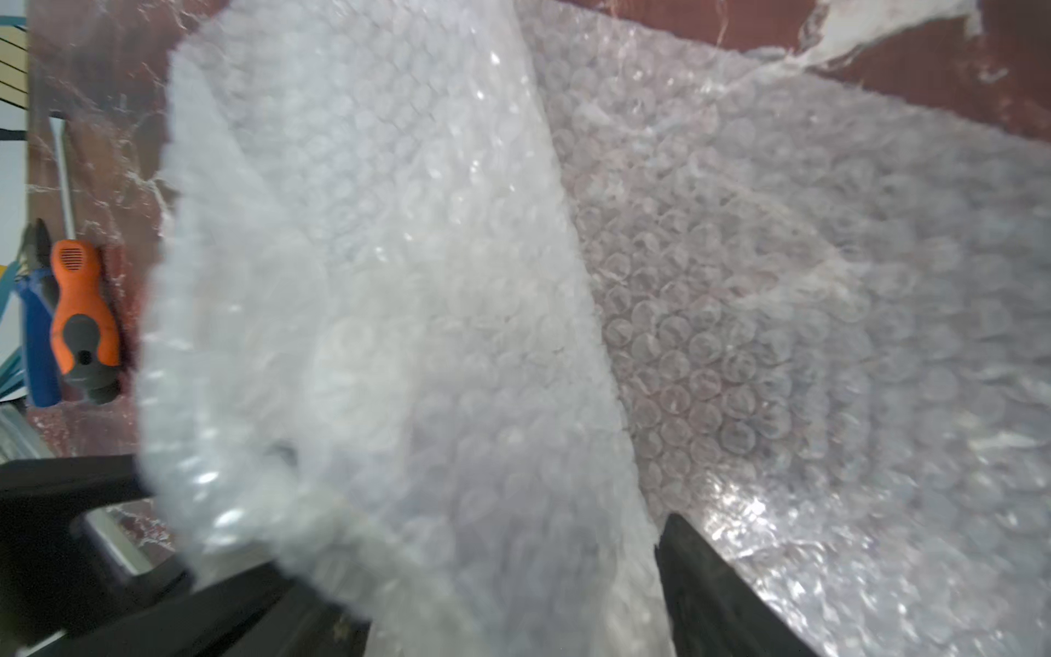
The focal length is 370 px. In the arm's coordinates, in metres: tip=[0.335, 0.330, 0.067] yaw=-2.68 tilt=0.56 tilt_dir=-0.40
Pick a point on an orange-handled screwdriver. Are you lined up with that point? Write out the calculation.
Orange-handled screwdriver: pixel (79, 319)
Going straight down, the gripper lands at: (569, 457)
Gap right in the picture: about -0.347 m
Gap up in the picture: about 0.044 m
Picture right, in the arm's axes = (cos(yaw), sin(yaw)) = (cos(-2.68), sin(-2.68)) = (-0.895, -0.445)
Picture up, in the arm's axes = (-sin(yaw), cos(yaw)) = (0.445, -0.895)
Move = gap right * picture right + gap up * picture up = -0.347 * (-0.895, -0.445) + 0.044 * (0.445, -0.895) = (0.330, 0.115) m
Goal = tip + move = (0.335, 0.330) + (0.330, 0.115) = (0.665, 0.445) m
Length of the move = sqrt(0.330^2 + 0.115^2) = 0.349 m
Lined up (within 0.02 m)? 0.349 >= 0.02, so no
